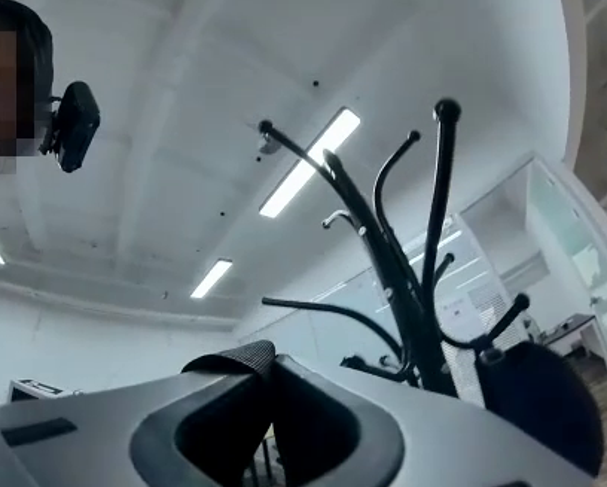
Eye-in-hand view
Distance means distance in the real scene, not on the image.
Input: what is distance between the spot at pixel <295, 250> and the spot at pixel <403, 323>
Answer in a sentence.
Output: The distance of the spot at pixel <295, 250> from the spot at pixel <403, 323> is about 11.1 ft.
Input: Judge whether the dark pole seen at <390, 262> lies more than 2 ft away from the camera.
Output: no
Input: how far is it the dark pole seen at <390, 262> to the spot at pixel <171, 155>
Answer in a sentence.
Output: Between the dark pole seen at <390, 262> and the spot at pixel <171, 155>, the distance is 9.1 ft.
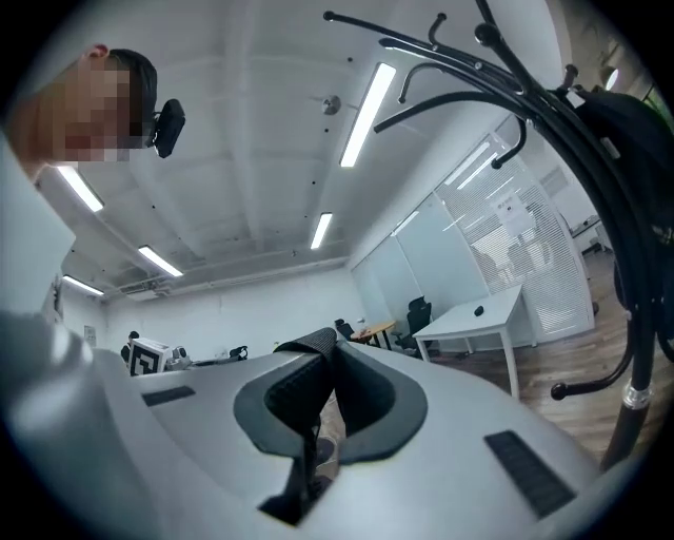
Input: what is distance between the spot at pixel <385, 224> and the spot at pixel <357, 277>
Answer in a sentence.
Output: The distance of the spot at pixel <385, 224> from the spot at pixel <357, 277> is about 6.4 ft.
Input: Judge whether the spot at pixel <357, 277> lies more than 30 ft away from the camera.
Output: no
Input: how far is it the spot at pixel <416, 269> to the spot at pixel <388, 245>
Answer in a sentence.
Output: Between the spot at pixel <416, 269> and the spot at pixel <388, 245>, the distance is 2.7 ft.
